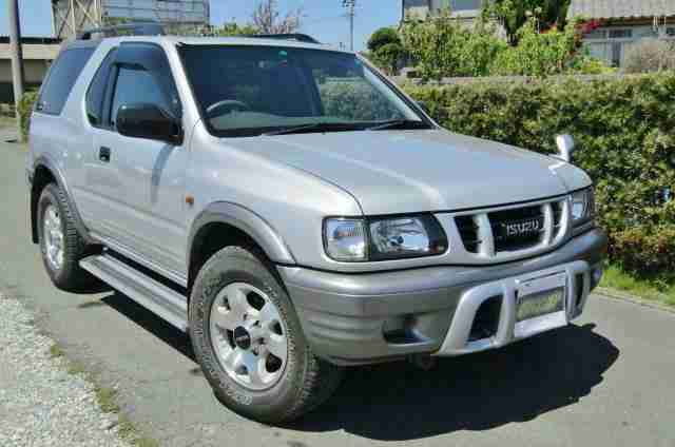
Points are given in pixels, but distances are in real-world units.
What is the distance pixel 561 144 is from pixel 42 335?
141 inches

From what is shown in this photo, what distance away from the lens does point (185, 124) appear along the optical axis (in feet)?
12.9

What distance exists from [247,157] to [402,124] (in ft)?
4.58

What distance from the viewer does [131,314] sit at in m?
5.20

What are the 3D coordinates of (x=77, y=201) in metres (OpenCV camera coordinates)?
(-1.89, -0.16, 5.20)

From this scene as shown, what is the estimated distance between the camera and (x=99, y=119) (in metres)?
4.93

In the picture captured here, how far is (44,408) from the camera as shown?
368 centimetres

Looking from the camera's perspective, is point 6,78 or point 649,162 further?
point 6,78

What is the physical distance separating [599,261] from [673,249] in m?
2.03

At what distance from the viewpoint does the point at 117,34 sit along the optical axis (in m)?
5.44

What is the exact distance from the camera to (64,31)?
5422 centimetres

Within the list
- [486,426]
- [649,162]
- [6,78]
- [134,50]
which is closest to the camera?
[486,426]

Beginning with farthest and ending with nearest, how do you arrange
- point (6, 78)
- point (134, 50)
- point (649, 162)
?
point (6, 78) → point (649, 162) → point (134, 50)

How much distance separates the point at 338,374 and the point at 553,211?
1.35 meters

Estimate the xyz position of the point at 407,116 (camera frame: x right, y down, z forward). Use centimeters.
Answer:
(47, -72, 482)

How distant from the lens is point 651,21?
29.6 meters

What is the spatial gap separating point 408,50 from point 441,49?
2.71 feet

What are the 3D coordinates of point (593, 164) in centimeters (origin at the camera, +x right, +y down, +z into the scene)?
(212, -49, 591)

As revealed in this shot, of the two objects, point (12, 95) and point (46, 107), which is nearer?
point (46, 107)

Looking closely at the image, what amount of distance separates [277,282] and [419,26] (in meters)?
13.1

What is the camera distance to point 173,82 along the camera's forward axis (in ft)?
13.6

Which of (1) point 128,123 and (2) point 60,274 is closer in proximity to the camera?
(1) point 128,123

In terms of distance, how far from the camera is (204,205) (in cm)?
367
